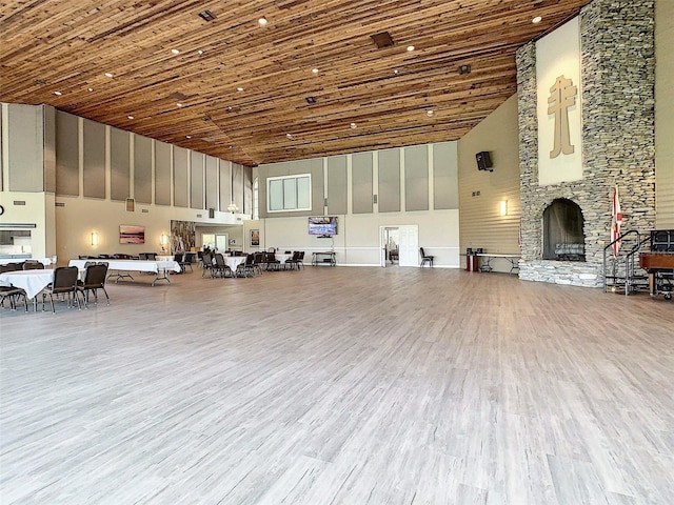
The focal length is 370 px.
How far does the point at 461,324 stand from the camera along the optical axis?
16.2 feet

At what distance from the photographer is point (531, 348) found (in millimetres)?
3783

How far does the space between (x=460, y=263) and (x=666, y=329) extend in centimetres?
1101

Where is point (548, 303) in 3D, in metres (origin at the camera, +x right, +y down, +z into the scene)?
(3.69, 0.89, 6.49)

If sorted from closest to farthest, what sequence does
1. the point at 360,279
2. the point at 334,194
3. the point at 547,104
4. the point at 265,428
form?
the point at 265,428 → the point at 547,104 → the point at 360,279 → the point at 334,194

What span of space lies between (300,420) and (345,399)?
0.42m

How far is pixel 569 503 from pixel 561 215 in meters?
9.99

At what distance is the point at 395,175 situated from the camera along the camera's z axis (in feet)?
54.5

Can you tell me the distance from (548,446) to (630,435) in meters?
0.54

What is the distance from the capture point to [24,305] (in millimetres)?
6863

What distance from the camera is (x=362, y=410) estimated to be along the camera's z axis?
96.3 inches

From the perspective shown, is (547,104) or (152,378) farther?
(547,104)

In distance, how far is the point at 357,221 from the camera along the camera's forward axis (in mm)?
17422

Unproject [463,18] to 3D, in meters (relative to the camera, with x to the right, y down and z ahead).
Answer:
(2.68, -4.95, 7.86)

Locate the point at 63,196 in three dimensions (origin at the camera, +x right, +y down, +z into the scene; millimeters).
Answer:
(-10074, -2077, 13703)

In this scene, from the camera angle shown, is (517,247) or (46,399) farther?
(517,247)

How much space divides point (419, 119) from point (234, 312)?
1073cm

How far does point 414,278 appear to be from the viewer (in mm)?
11453

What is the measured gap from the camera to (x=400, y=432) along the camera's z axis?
215cm

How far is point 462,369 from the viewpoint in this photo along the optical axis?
10.5 feet

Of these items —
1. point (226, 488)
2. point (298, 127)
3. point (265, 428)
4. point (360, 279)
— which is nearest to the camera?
point (226, 488)

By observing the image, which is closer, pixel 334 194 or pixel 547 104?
pixel 547 104

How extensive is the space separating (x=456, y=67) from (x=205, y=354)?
9809mm
